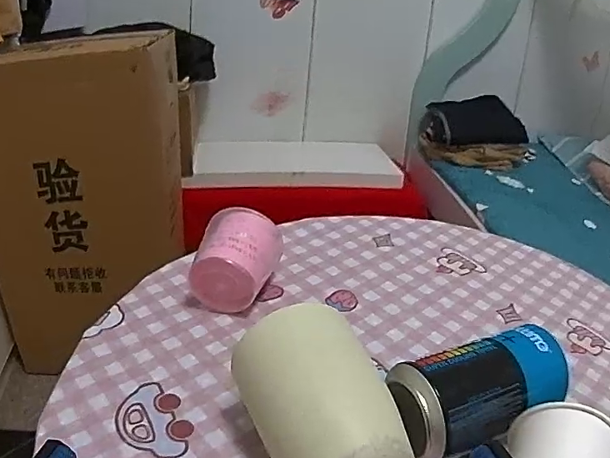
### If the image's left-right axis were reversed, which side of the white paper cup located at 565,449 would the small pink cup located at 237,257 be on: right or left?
Right

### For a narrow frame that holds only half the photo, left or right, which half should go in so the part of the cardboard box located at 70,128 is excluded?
Right

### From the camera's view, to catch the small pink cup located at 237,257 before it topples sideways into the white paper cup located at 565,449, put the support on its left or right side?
Right

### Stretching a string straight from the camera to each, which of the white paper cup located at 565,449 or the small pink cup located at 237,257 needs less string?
The white paper cup

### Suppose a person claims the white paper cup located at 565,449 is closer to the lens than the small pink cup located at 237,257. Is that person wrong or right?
Right

